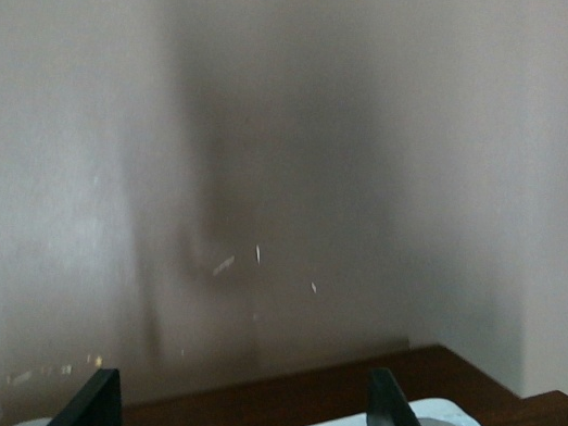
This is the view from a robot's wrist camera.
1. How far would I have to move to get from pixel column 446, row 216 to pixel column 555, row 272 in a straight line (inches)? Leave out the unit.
4.6
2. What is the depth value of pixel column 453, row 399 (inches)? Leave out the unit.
9.8
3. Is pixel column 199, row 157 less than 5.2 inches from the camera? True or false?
False.
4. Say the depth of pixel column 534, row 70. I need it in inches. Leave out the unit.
12.7
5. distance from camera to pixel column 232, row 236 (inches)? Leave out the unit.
11.0
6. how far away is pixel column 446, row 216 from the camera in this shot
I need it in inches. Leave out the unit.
12.5
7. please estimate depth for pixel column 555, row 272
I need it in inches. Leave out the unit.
13.8
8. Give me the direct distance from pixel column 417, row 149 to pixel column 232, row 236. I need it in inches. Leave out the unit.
5.7
